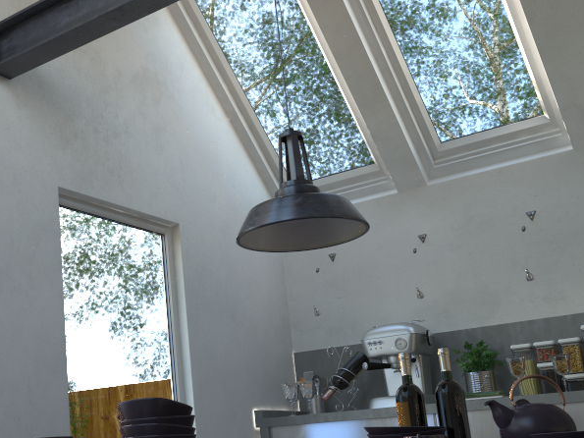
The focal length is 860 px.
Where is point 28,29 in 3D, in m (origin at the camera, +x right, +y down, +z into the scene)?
(-1.14, -0.84, 3.71)

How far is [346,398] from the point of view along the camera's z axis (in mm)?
5384

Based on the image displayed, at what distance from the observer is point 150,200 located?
459cm

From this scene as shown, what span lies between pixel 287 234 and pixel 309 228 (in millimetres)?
79

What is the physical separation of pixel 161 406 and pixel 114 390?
1800 mm

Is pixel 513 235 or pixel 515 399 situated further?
pixel 513 235

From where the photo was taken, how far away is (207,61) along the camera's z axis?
5373 millimetres

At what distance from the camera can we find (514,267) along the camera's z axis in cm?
509

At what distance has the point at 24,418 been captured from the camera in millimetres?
3414

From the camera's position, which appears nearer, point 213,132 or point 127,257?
point 127,257

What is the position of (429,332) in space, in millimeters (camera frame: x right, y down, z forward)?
(736, 634, 4992)

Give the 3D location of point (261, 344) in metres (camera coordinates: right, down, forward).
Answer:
(-0.19, 0.77, 5.29)

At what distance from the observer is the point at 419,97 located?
17.3 ft

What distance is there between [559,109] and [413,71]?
31.1 inches

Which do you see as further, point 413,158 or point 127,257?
point 413,158

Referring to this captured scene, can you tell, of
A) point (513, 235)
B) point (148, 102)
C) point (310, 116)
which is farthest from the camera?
point (310, 116)

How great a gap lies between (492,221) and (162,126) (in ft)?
6.34

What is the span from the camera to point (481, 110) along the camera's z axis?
525 cm

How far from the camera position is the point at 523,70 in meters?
5.07

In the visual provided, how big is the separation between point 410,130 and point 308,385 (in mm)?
1615

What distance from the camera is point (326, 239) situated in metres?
3.05

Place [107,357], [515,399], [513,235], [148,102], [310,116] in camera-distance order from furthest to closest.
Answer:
[310,116]
[513,235]
[148,102]
[515,399]
[107,357]

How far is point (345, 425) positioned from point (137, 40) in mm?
2415
